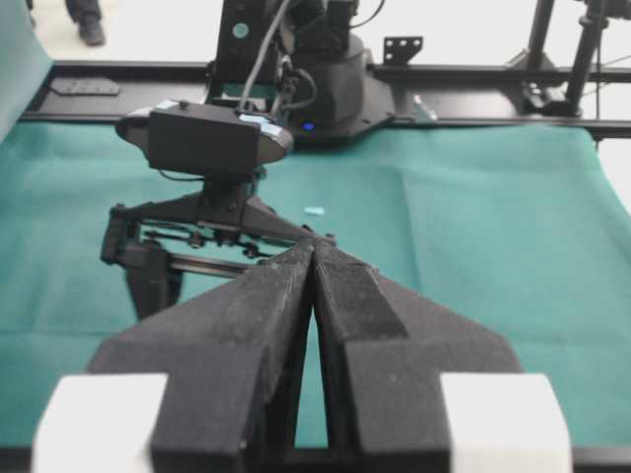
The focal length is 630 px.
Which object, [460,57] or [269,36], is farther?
[460,57]

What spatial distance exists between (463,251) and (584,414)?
0.176m

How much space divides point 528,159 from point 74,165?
48.8cm

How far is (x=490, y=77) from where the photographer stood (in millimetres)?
860

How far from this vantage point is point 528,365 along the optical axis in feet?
1.544

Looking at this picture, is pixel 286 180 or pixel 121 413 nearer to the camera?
pixel 121 413

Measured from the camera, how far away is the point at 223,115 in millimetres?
340

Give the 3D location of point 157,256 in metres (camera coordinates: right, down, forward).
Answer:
(-0.084, 0.014, 0.360)

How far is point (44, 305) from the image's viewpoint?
0.496 m

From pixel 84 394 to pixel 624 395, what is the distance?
1.570ft

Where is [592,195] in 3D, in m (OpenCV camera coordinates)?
(0.293, -0.038, 0.637)

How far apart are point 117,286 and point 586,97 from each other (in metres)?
0.656

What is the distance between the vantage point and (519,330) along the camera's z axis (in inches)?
19.47

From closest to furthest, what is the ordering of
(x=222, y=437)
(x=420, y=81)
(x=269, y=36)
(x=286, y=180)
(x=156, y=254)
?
(x=222, y=437)
(x=156, y=254)
(x=269, y=36)
(x=286, y=180)
(x=420, y=81)

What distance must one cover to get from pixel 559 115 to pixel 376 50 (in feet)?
0.896

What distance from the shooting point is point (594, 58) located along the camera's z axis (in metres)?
0.771

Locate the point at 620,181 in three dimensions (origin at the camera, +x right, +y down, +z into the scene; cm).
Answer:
(34.6, -5.6, 68.4)

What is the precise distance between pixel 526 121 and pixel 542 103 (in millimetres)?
65

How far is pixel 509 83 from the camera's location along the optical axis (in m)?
0.859

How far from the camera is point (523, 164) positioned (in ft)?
2.231

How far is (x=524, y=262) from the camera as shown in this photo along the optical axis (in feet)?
1.821

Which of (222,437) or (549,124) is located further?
(549,124)

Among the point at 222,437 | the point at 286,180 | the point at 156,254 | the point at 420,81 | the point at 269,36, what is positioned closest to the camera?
the point at 222,437
